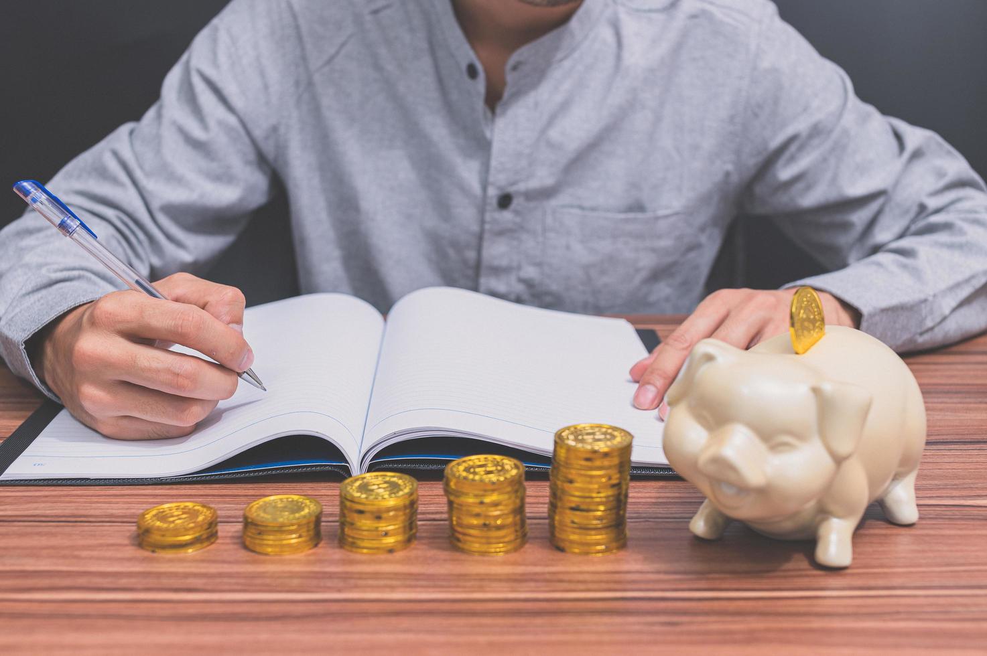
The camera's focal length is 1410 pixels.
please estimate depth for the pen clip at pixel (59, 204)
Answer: 64.4 centimetres.
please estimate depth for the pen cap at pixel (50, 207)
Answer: 64.6 centimetres.
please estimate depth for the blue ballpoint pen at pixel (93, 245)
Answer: 65.2 centimetres.
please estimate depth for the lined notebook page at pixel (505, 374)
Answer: 64.3 centimetres.
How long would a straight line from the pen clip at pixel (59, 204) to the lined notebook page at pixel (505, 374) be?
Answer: 21.8 centimetres.
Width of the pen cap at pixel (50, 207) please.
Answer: 1.1 centimetres.
